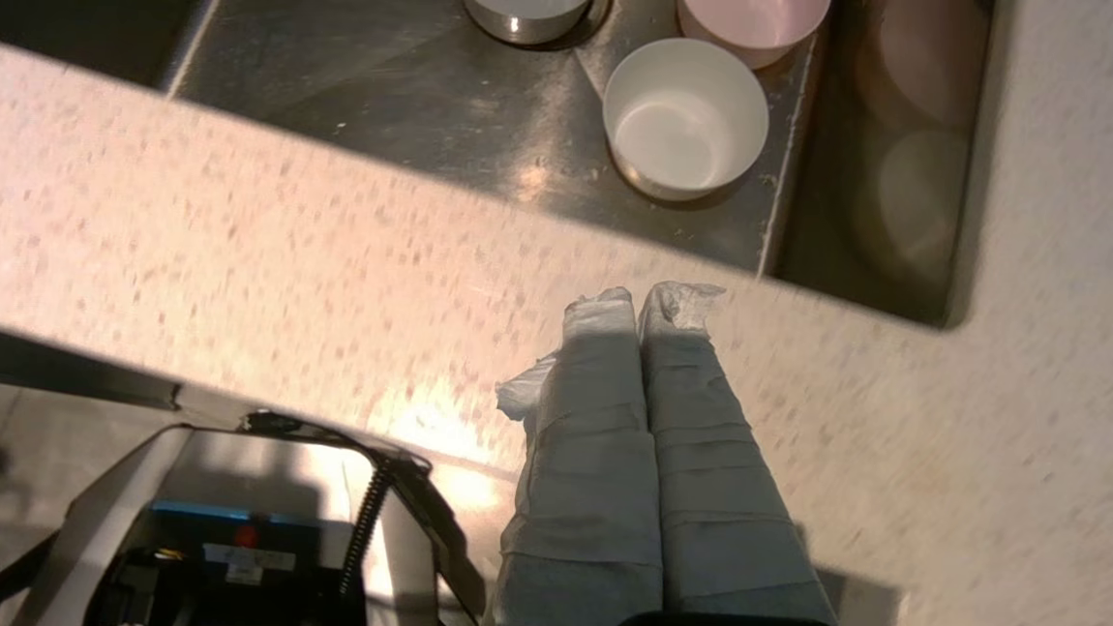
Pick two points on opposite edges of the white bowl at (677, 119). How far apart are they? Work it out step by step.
True span ~ 12.5 cm
Edge pixels: (606, 138), (765, 96)
Span in the image = sqrt((765 - 606)**2 + (138 - 96)**2) = 164 px
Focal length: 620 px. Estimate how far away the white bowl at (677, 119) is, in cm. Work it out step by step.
Depth = focal length * true span / span in the image = 620 * 12.5 / 164 = 47.3 cm
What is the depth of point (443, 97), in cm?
49.7
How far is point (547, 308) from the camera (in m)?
0.231
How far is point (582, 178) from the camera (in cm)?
48.6
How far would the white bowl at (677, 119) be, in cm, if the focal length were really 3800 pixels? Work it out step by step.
Depth = focal length * true span / span in the image = 3800 * 12.5 / 164 = 289.6 cm
